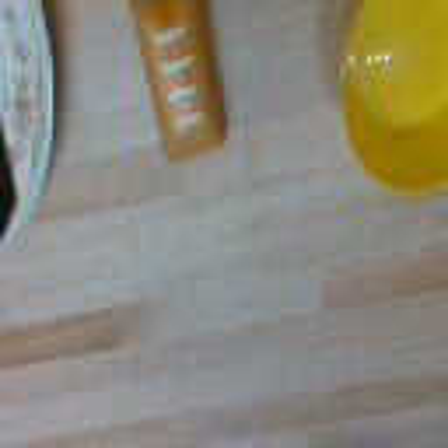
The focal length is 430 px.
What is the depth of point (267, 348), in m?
0.42
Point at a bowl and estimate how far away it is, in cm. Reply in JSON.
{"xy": [400, 96], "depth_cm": 33.8}
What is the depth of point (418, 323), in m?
0.41
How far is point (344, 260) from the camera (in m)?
0.39
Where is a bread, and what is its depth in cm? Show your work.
Position in the image: (180, 75)
Endpoints: (147, 82), (216, 67)
Span in the image = sqrt((216 - 147)^2 + (82 - 67)^2) = 71 px
Actual span: about 5.1 cm
Distance = focal length * actual span / span in the image = 430 * 5.1 / 71 = 30.9 cm
